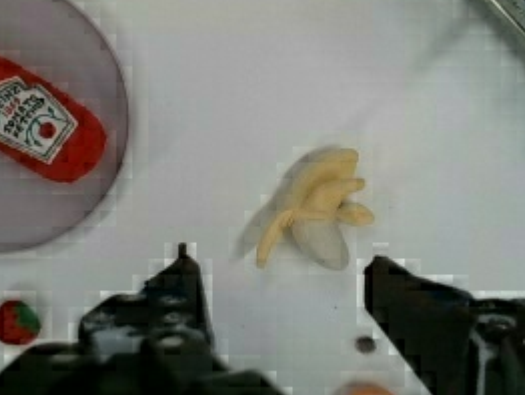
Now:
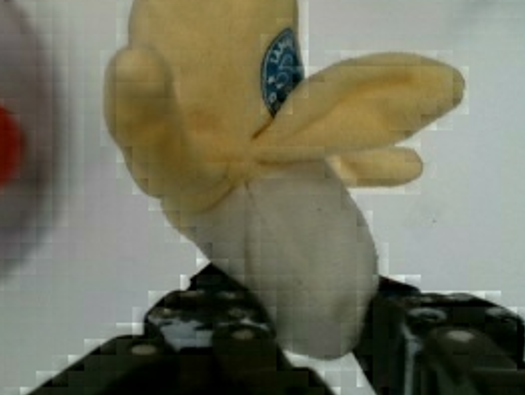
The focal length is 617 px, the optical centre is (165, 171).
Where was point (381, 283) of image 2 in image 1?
on the gripper
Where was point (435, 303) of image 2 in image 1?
on the gripper
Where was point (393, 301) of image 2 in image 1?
on the gripper
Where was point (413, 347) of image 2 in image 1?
on the gripper
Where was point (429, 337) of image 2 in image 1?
on the gripper
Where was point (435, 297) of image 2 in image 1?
on the gripper
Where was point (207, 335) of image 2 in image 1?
on the gripper
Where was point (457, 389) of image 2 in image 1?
on the gripper
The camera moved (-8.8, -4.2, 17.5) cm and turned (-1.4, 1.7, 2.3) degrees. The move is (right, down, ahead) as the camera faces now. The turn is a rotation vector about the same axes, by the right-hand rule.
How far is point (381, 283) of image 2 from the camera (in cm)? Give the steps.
Match in image 1: it moves with the camera, so can't triangulate
Estimated depth ≈ 14.5 cm
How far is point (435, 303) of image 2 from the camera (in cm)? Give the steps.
Match in image 1: it moves with the camera, so can't triangulate
Estimated depth ≈ 13.3 cm
